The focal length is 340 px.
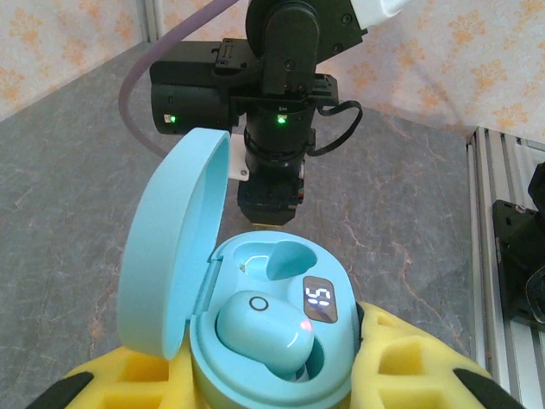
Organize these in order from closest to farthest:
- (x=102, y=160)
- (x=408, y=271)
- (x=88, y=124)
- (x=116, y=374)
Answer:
(x=116, y=374) → (x=408, y=271) → (x=102, y=160) → (x=88, y=124)

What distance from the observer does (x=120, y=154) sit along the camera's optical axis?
1.616 ft

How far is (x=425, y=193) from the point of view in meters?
0.514

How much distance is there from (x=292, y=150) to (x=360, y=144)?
31.9 centimetres

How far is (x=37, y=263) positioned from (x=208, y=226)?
1.179ft

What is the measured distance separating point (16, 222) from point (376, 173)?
492mm

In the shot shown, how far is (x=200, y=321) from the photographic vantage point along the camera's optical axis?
0.237ft

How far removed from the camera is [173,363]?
0.064 m

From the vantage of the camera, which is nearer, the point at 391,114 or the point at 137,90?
the point at 137,90

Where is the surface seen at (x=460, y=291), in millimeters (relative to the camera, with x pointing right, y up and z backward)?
(225, -104, -405)

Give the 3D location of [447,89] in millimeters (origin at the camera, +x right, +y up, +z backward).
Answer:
(331, 217, -640)

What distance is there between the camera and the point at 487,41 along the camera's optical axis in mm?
569

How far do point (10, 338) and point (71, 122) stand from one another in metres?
0.344

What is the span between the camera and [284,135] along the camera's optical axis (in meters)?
0.274

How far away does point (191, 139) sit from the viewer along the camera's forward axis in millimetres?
74

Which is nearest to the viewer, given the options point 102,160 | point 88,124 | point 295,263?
point 295,263

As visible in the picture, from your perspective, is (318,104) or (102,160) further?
(102,160)

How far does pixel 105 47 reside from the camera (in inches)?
26.57

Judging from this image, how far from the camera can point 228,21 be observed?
70.5 cm

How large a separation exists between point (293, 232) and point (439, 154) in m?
0.329

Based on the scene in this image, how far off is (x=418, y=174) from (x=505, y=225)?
0.455 feet

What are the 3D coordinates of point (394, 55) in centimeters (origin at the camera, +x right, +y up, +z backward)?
(22.8, 27.8, -63.5)

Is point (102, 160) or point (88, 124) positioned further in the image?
point (88, 124)
